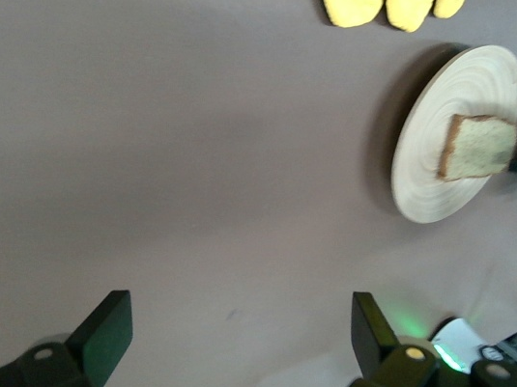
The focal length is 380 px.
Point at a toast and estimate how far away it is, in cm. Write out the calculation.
Pixel: (480, 146)
Opposite edges: (470, 178), (487, 116)
Apparent size = √((487 − 470)² + (178 − 116)²) = 64 px
True size ≈ 11.0 cm
Depth = focal length × true size / apparent size = 380 × 11.0 / 64 = 65.3 cm
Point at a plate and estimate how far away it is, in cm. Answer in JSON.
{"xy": [473, 81], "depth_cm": 58.7}
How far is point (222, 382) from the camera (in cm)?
60.1
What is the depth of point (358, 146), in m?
0.544
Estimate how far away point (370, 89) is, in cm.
51.4
